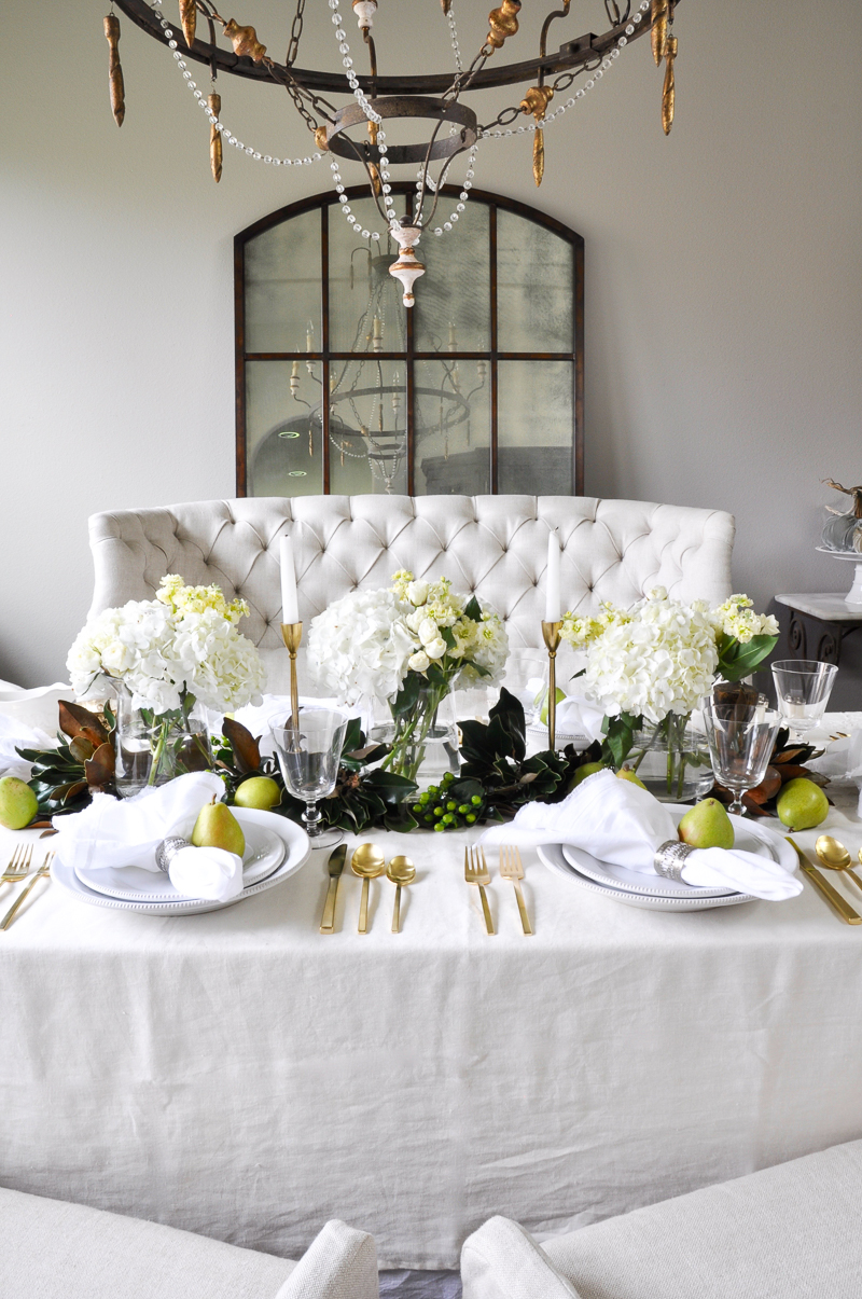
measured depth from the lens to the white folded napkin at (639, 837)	1.26 m.
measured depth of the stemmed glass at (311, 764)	1.35 m.
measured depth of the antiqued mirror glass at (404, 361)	3.47 m.
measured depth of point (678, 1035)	1.18 m.
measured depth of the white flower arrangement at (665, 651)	1.39 m.
